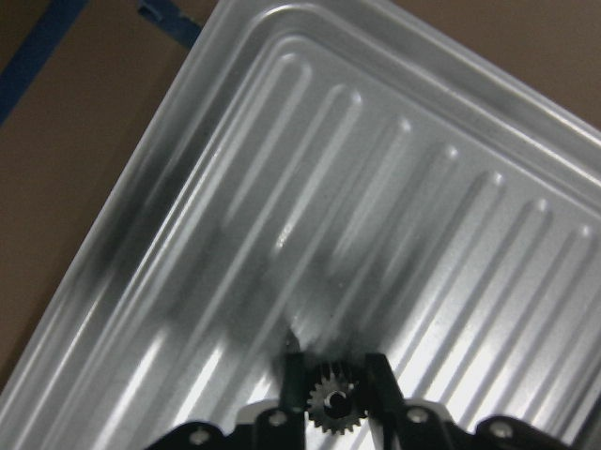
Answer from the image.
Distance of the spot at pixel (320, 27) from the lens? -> 6.0 inches
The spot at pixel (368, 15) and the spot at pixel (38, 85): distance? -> 4.6 inches
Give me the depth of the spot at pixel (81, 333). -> 6.0 inches
